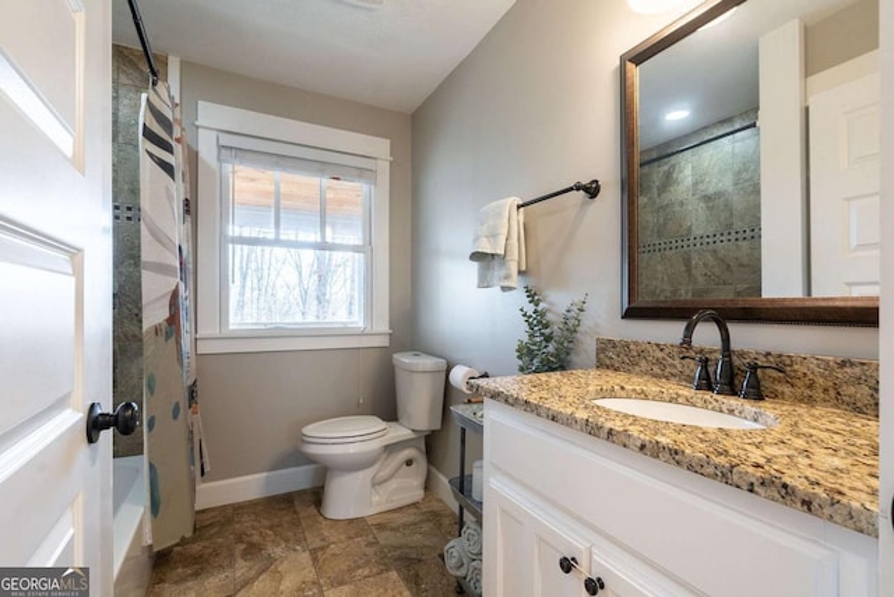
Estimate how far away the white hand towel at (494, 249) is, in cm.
162.8
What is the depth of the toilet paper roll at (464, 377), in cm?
187.0
